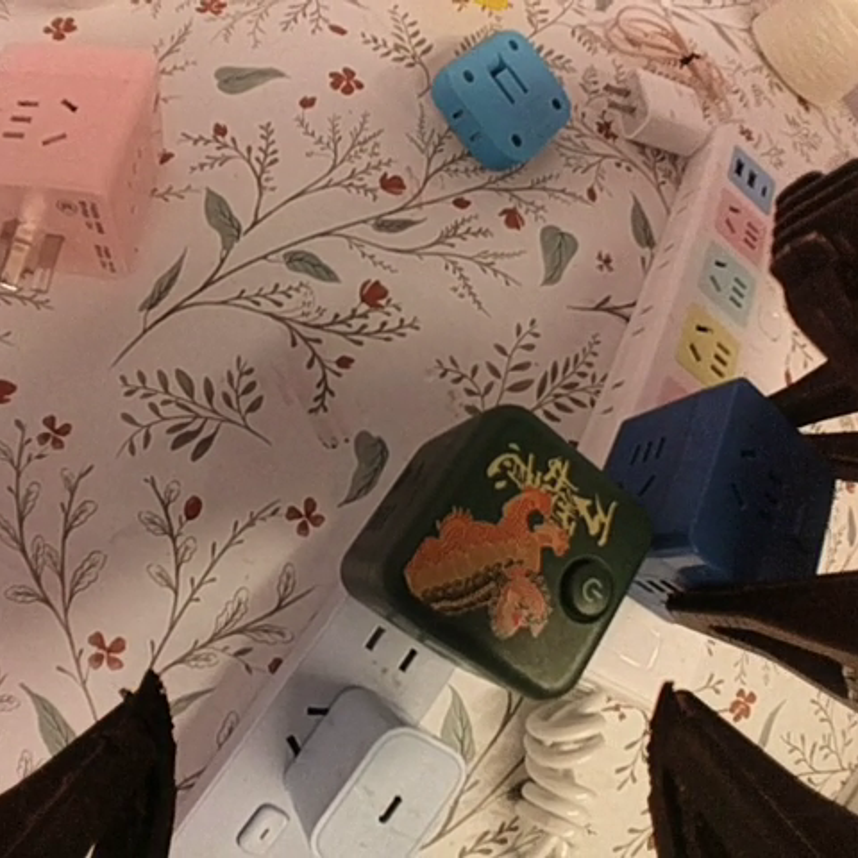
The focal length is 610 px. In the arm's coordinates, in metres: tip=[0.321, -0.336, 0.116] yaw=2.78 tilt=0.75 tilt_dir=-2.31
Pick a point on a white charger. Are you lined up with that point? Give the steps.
White charger: pixel (369, 778)
Spot straight below the gripper: (324, 659)
Gap right in the picture ≈ 0.003 m
Gap up in the picture ≈ -0.024 m
Picture right, in the arm's axes = (cos(yaw), sin(yaw)) = (cos(2.78), sin(2.78)) = (-0.935, 0.354)
Picture up, in the arm's axes = (-sin(yaw), cos(yaw)) = (-0.354, -0.935)
Move = gap right * picture right + gap up * picture up = 0.003 * (-0.935, 0.354) + (-0.024) * (-0.354, -0.935) = (0.006, 0.024) m
New position = tip + move = (0.321, -0.336) + (0.006, 0.024) = (0.327, -0.312) m
Distance to move = sqrt(0.006^2 + 0.024^2) = 0.025 m
Lined up (within 0.02 m)? 0.025 >= 0.02, so no
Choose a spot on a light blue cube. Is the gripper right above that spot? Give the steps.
Light blue cube: pixel (499, 99)
Spot straight below the gripper: (324, 659)
Gap right in the picture ≈ 0.069 m
Gap up in the picture ≈ 0.224 m
Picture right, in the arm's axes = (cos(yaw), sin(yaw)) = (cos(2.78), sin(2.78)) = (-0.935, 0.354)
Picture up, in the arm's axes = (-sin(yaw), cos(yaw)) = (-0.354, -0.935)
Move = gap right * picture right + gap up * picture up = 0.069 * (-0.935, 0.354) + 0.224 * (-0.354, -0.935) = (-0.144, -0.185) m
New position = tip + move = (0.321, -0.336) + (-0.144, -0.185) = (0.177, -0.521) m
Distance to move = sqrt((-0.144)^2 + (-0.185)^2) = 0.234 m
Lined up (within 0.02 m)? 0.234 >= 0.02, so no
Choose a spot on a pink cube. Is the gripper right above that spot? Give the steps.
Pink cube: pixel (49, 161)
Spot straight below the gripper: (324, 659)
Gap right in the picture ≈ -0.093 m
Gap up in the picture ≈ 0.135 m
Picture right, in the arm's axes = (cos(yaw), sin(yaw)) = (cos(2.78), sin(2.78)) = (-0.935, 0.354)
Picture up, in the arm's axes = (-sin(yaw), cos(yaw)) = (-0.354, -0.935)
Move = gap right * picture right + gap up * picture up = -0.093 * (-0.935, 0.354) + 0.135 * (-0.354, -0.935) = (0.039, -0.159) m
New position = tip + move = (0.321, -0.336) + (0.039, -0.159) = (0.360, -0.495) m
Distance to move = sqrt(0.039^2 + (-0.159)^2) = 0.164 m
Lined up (within 0.02 m)? 0.164 >= 0.02, so no
